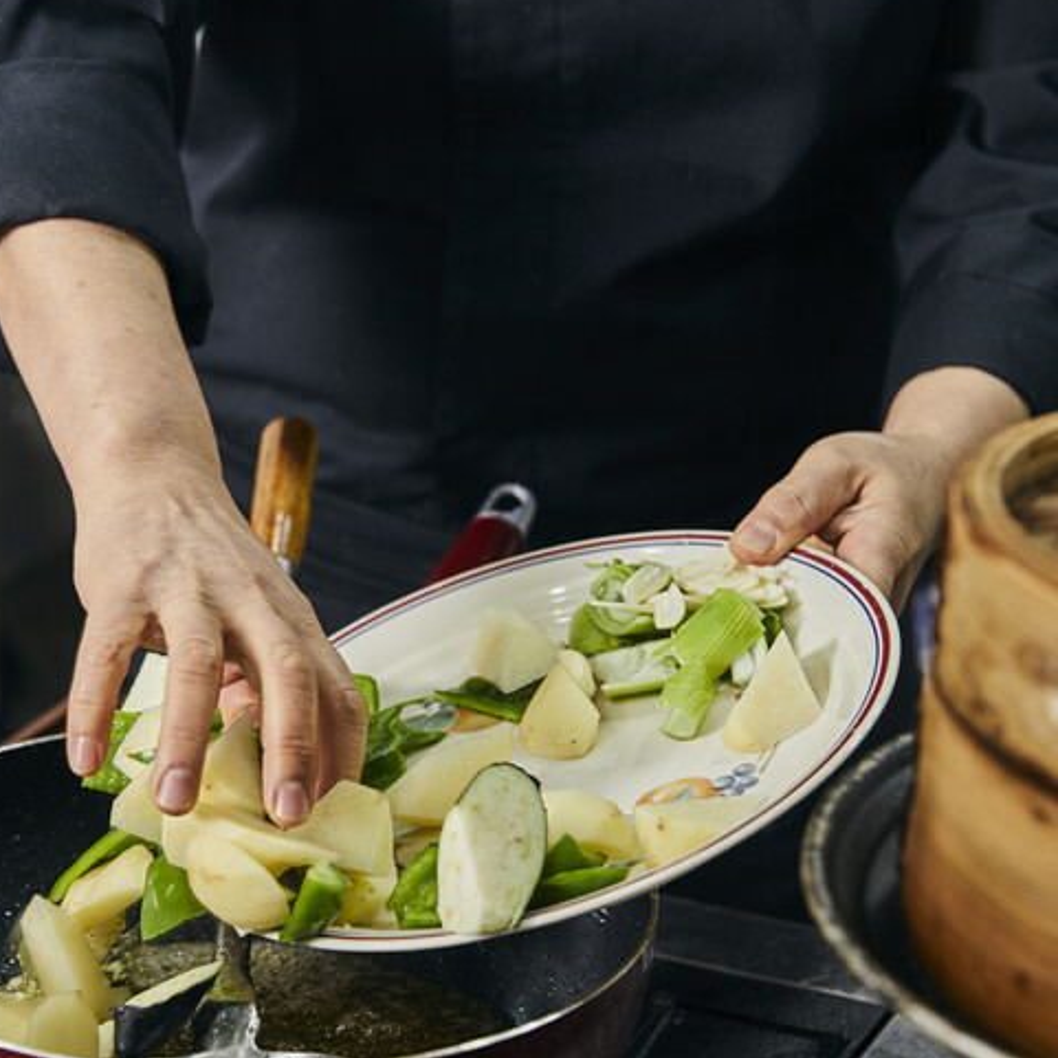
<question>How far does the oval white plate near x=632, y=726 sit from the metal spatula near x=240, y=1021 in m?</question>
<answer>I'd say 0.21m.</answer>
<question>What depth would a depth sensor at the camera report for the potato chunk near x=62, y=955 in m?</question>
<answer>1.23m.</answer>
<question>distance camera the metal spatula near x=240, y=1021
Use m.</question>
<answer>1.21m, roughly.</answer>
